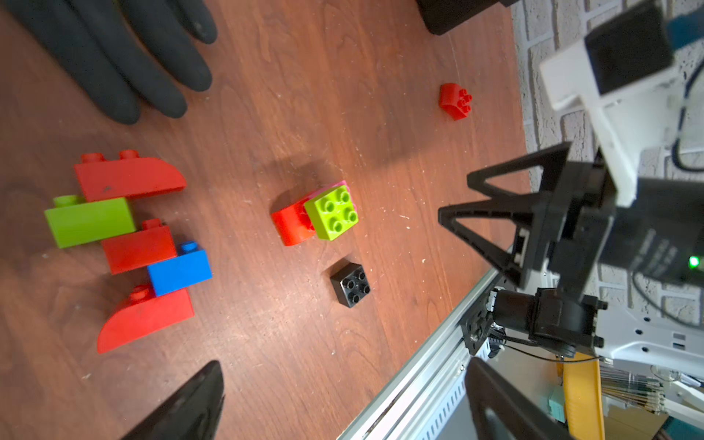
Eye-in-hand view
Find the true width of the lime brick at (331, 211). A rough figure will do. about 0.04 m
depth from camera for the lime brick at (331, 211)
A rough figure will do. about 0.19 m
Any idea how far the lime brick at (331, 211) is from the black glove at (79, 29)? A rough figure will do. about 0.17 m
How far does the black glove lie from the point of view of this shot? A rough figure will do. about 0.14 m
